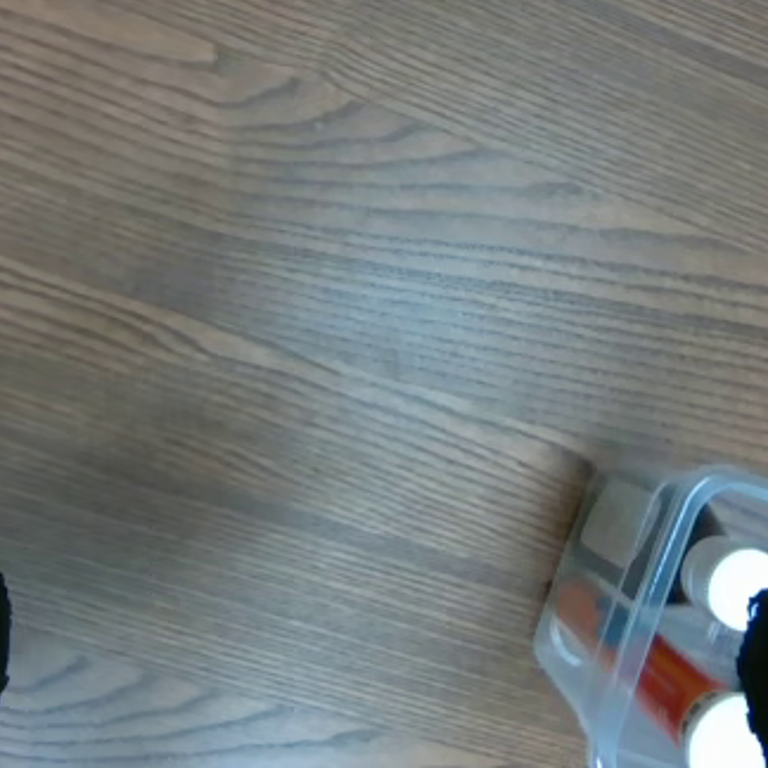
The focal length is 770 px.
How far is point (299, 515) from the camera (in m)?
0.361
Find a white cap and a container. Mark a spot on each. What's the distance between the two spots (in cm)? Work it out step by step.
White cap: at (731, 570), depth: about 27.1 cm
Container: at (645, 515), depth: about 31.8 cm
Offset across the image: about 1.6 cm
Depth offset = 31.8 - 27.1 = 4.7 cm
Distance = sqrt(offset across the image^2 + depth offset^2) = sqrt(1.6^2 + 4.7^2) = 5.0 cm
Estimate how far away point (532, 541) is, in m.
0.380
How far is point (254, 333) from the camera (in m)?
0.356
